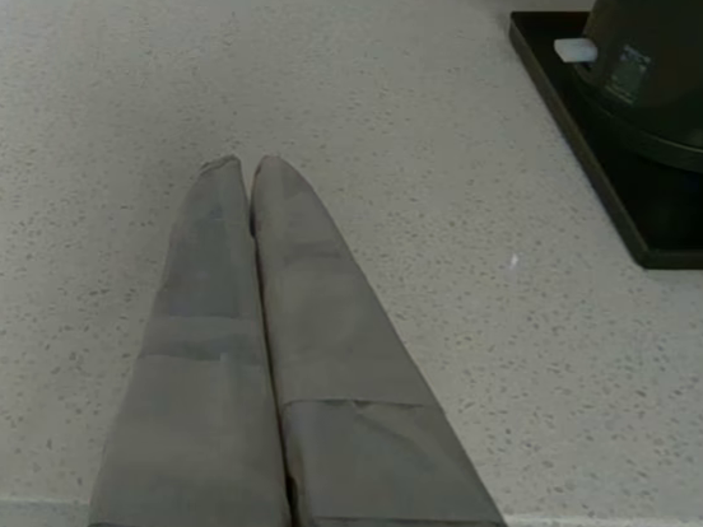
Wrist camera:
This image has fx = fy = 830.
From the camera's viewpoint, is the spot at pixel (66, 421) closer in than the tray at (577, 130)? yes
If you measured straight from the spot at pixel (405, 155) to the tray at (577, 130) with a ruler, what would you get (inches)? 4.0 in
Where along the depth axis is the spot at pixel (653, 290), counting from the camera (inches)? 18.0 in
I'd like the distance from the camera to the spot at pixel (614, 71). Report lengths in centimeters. 52.0 cm
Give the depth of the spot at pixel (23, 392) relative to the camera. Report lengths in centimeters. 35.1 cm
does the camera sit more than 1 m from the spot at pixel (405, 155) no
